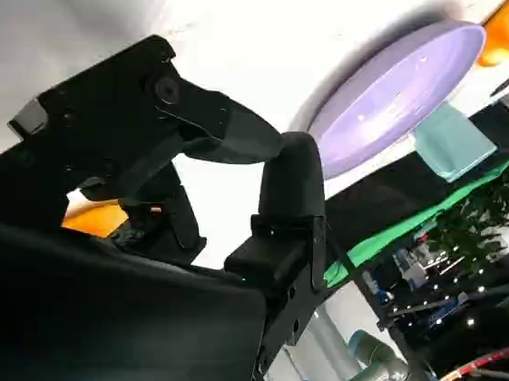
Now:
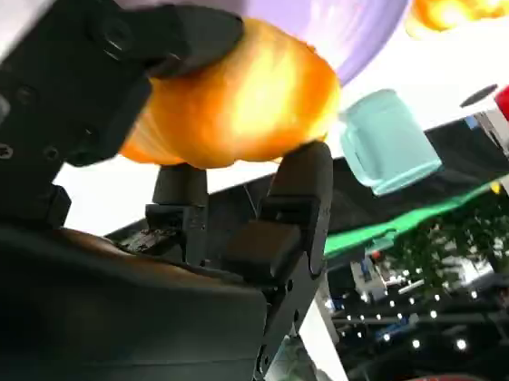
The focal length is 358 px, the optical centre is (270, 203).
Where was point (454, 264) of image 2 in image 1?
[493, 234]
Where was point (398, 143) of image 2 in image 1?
[462, 141]
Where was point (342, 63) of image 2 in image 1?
[426, 98]
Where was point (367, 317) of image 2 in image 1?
[414, 305]
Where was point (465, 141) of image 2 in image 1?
[495, 120]
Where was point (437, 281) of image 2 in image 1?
[480, 255]
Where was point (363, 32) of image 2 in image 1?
[441, 78]
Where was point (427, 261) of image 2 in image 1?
[466, 236]
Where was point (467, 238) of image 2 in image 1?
[501, 205]
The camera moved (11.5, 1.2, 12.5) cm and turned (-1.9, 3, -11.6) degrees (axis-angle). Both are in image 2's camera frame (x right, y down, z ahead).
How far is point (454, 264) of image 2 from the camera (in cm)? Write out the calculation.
Match in image 1: (493, 234)
Lens distortion: small
Without the rotation = (493, 234) rotated by (1.9, -3, 11.6) degrees = (458, 262)
Parallax in x = 458 - 454 = 4 px, too small to triangulate
Estimated depth ≈ 371.5 cm
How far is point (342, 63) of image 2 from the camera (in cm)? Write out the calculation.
Match in image 1: (426, 98)
Lens distortion: small
Without the rotation = (426, 98) rotated by (1.9, -3, 11.6) degrees = (424, 119)
Parallax in x = 424 - 342 = 82 px
Pixels from centre = 424 - 270 = 154 px
Depth = (focal length × move right - pixels from centre × move ahead) / parallax = (358 × 11.5 - 154 × 12.5) / 82 = (4117 - 1925) / 82 = 2192 / 82 = 26.7 cm
